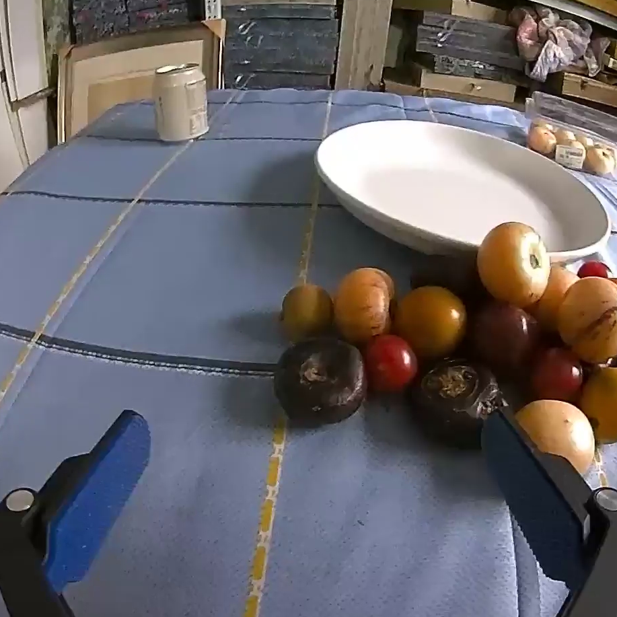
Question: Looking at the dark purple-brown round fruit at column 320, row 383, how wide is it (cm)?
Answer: Best guess: 4.1 centimetres.

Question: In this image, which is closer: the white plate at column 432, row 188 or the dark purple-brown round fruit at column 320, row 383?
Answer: The dark purple-brown round fruit is in front.

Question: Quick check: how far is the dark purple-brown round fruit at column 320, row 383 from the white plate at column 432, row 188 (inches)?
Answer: Straight line: 9.8 inches.

